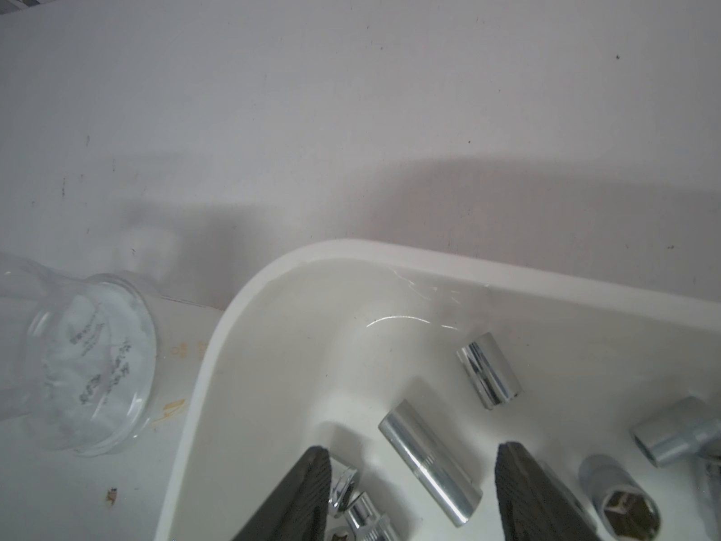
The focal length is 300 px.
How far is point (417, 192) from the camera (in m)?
0.157
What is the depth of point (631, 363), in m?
0.116
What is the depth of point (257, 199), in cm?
18.4
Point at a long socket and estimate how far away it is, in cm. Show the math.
Pixel: (431, 469)
Opposite edges: (416, 476), (448, 450)
Apparent size = √((448 − 416)² + (476 − 450)²) = 41 px
Actual size ≈ 1.6 cm
Depth = focal length × actual size / apparent size = 300 × 1.6 / 41 = 11.7 cm
